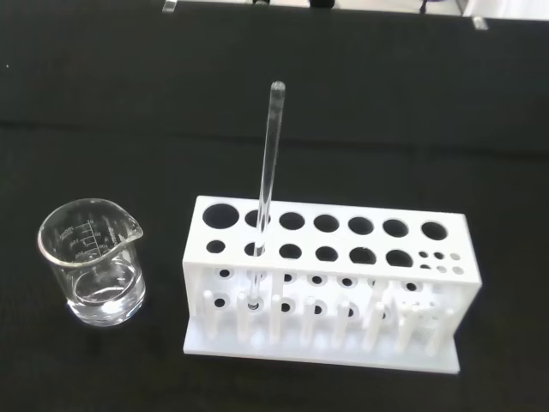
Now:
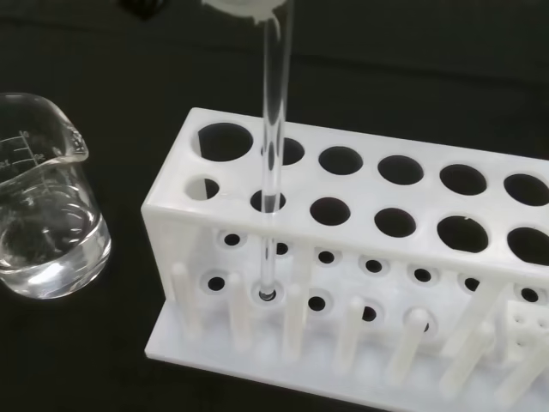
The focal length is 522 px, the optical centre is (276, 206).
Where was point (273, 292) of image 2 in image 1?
[257, 303]
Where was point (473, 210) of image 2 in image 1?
[367, 243]
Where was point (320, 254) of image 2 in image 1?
[284, 276]
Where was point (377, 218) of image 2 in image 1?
[317, 253]
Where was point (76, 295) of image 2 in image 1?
[129, 321]
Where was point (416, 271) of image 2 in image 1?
[343, 280]
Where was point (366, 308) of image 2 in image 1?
[316, 306]
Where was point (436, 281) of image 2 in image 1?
[355, 285]
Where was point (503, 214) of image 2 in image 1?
[383, 243]
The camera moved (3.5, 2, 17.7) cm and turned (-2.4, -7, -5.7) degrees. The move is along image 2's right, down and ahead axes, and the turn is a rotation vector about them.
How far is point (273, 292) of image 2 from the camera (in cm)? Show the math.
Same point in image 1: (257, 303)
Lens distortion: small
With the camera's turn undone = (257, 303) rotated by (2.4, 7, 5.7) degrees = (312, 282)
Parallax in x = 312 - 273 = 39 px
Pixels from centre = 312 - 276 = 36 px
Depth = (focal length · move right - pixels from centre · move ahead) / parallax = (522 · 3.5 - 36 · 17.7) / 39 = (1827 - 637.2) / 39 = 1189.8 / 39 = 30.5 cm
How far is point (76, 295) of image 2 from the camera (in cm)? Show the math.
Same point in image 1: (129, 321)
Lens distortion: small
With the camera's turn undone = (129, 321) rotated by (2.4, 7, 5.7) degrees = (187, 284)
Parallax in x = 187 - 76 = 111 px
Pixels from centre = 187 - 276 = -89 px
Depth = (focal length · move right - pixels from centre · move ahead) / parallax = (522 · 3.5 - (-89) · 17.7) / 111 = (1827 - (-1575.3)) / 111 = 3402.3 / 111 = 30.7 cm
